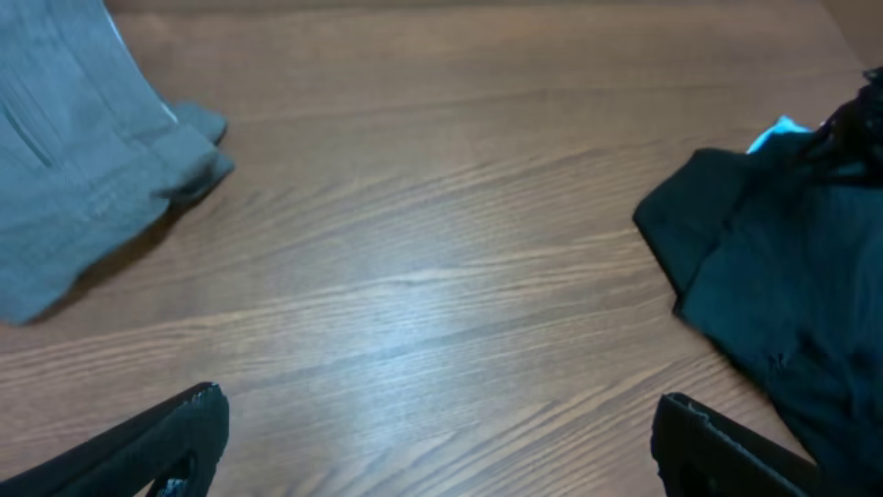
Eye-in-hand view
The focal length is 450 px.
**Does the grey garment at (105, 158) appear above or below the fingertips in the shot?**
Above.

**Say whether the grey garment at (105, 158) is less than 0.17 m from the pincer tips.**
No.

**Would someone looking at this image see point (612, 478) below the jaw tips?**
Yes.

